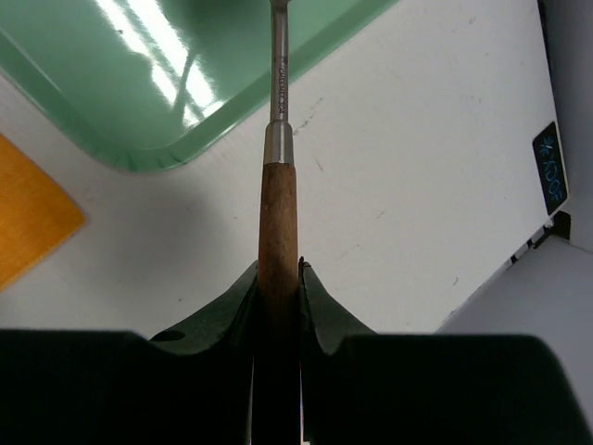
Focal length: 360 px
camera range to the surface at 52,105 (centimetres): 18
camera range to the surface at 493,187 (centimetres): 35
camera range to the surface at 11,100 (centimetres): 18
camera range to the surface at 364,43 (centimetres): 25
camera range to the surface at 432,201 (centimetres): 33
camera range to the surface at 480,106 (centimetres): 31
